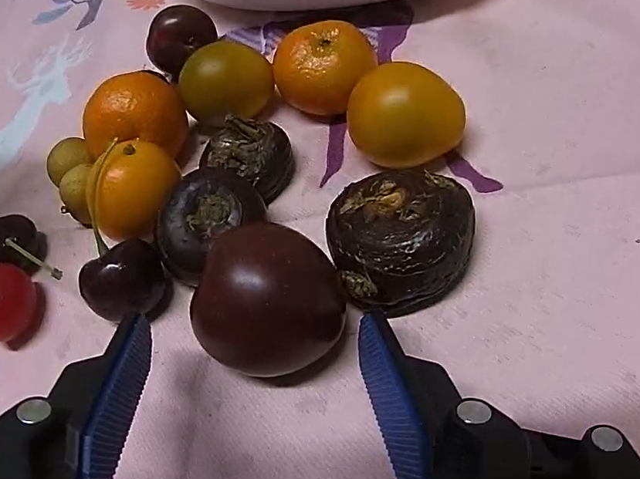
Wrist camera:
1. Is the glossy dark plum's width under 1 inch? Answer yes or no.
no
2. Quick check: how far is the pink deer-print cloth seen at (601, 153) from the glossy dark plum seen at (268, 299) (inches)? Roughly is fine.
5 inches
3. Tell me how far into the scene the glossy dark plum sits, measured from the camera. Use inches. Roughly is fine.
4 inches
